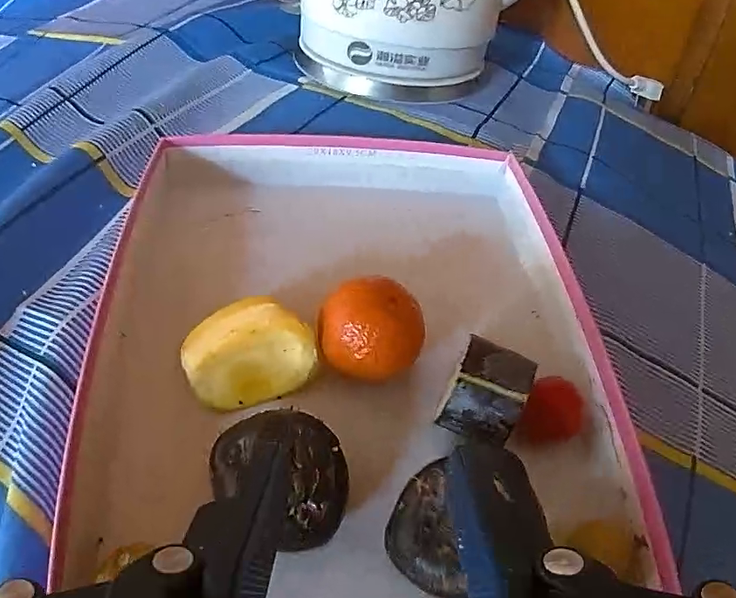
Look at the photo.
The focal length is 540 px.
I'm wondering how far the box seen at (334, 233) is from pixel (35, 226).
roughly 0.150 m
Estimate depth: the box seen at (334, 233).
roughly 0.258 m
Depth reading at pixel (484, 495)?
roughly 0.097 m
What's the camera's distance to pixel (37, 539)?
roughly 0.138 m
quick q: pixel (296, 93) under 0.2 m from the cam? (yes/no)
no
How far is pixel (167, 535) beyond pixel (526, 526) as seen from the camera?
roughly 0.069 m
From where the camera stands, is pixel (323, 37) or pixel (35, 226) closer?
pixel (35, 226)
